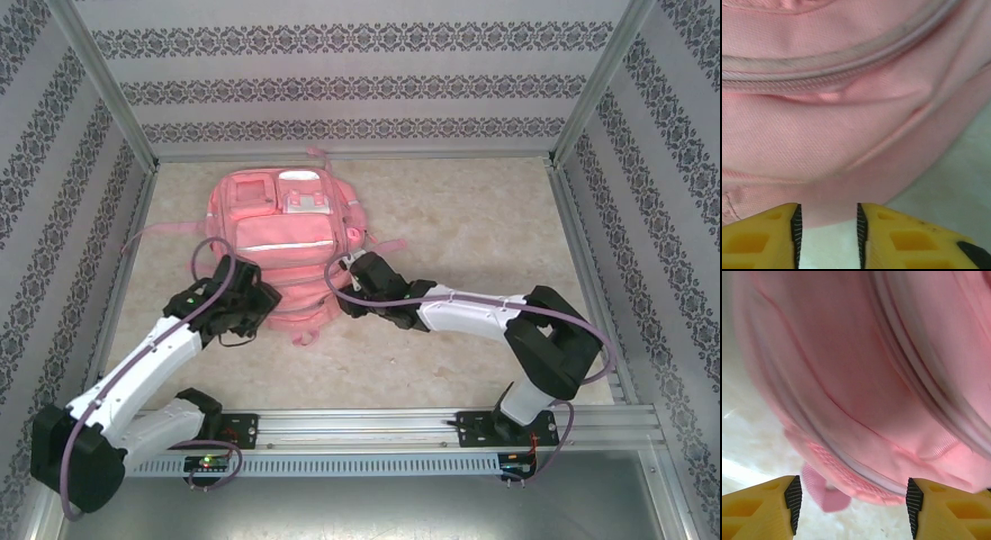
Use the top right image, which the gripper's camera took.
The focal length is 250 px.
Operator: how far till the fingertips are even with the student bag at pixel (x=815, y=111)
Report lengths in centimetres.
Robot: About 3.2 centimetres.
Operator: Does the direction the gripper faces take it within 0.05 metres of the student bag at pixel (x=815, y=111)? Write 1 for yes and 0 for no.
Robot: 1
